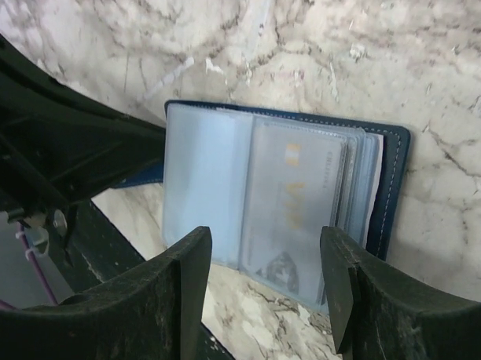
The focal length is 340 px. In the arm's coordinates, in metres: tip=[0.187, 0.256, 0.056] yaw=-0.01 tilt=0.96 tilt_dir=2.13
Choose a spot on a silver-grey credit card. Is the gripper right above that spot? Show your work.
Silver-grey credit card: at (297, 156)
Spot straight below the gripper: (307, 220)
Error right in the image ≈ -0.005 m
Error up in the image ≈ 0.032 m
Image right, in the arm's axes = (cos(yaw), sin(yaw)) = (cos(-0.01), sin(-0.01)) = (1.000, -0.010)
Image up, in the arm's axes = (-sin(yaw), cos(yaw)) = (0.010, 1.000)
Move = error right × image right + error up × image up = -0.005 × (1.000, -0.010) + 0.032 × (0.010, 1.000) = (-0.005, 0.032) m
Goal = tip + move = (0.187, 0.256) + (-0.005, 0.032) = (0.182, 0.288) m
Distance to move = √((-0.005)² + 0.032²) = 0.032 m
Lined up (within 0.02 m)? 0.032 ≥ 0.02, so no
